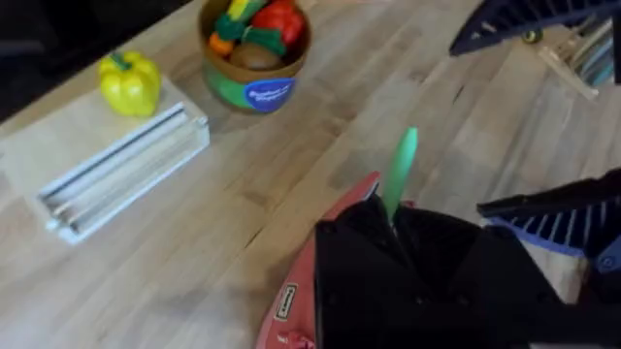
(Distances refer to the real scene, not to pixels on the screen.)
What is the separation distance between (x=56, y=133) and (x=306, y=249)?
0.906ft

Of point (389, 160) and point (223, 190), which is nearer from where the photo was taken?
point (223, 190)

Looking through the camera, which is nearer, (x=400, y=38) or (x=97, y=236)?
(x=97, y=236)

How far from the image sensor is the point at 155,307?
0.365 m

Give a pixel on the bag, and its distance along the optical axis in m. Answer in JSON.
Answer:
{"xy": [296, 301], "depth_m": 0.332}

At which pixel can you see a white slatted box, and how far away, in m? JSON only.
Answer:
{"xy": [117, 165], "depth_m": 0.392}

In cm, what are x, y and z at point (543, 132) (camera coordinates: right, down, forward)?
(36.4, -7.1, 54.5)

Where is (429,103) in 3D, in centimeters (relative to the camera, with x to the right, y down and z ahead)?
(18.0, -11.1, 52.3)

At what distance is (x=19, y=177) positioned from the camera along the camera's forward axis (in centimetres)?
33.2

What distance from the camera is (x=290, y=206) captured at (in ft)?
1.407

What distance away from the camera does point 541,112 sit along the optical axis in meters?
0.560

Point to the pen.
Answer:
[400,165]

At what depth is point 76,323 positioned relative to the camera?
13.73 inches

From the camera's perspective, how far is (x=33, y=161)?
33.9 cm

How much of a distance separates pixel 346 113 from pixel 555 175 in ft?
1.058

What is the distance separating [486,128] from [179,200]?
17.35 inches

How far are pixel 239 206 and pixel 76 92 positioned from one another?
24.1 cm

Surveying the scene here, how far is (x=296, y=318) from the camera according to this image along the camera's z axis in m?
0.327

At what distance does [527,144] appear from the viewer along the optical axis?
1.732 feet

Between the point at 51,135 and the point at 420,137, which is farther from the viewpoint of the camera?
the point at 420,137
